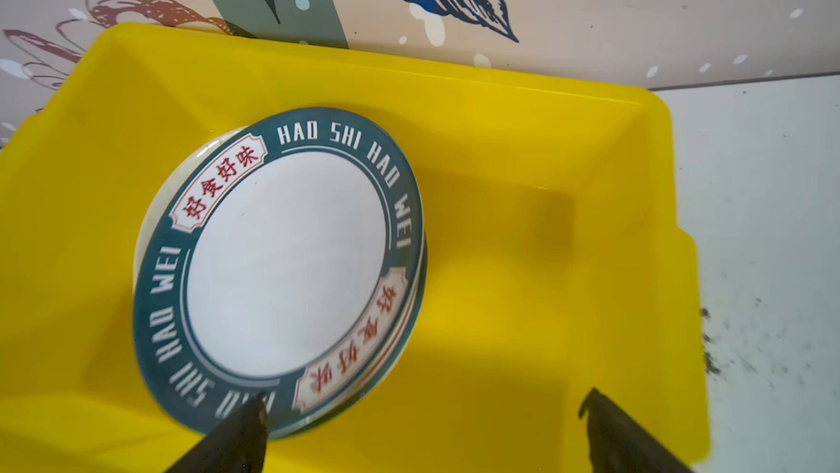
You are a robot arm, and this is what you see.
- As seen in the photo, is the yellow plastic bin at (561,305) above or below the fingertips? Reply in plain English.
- In the photo, the yellow plastic bin at (561,305) is above the fingertips.
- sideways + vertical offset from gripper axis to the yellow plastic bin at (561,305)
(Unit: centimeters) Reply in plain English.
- Go 9.8 cm right and 6.3 cm down.
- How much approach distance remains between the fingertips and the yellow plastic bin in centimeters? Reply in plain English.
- It's 12.0 cm.
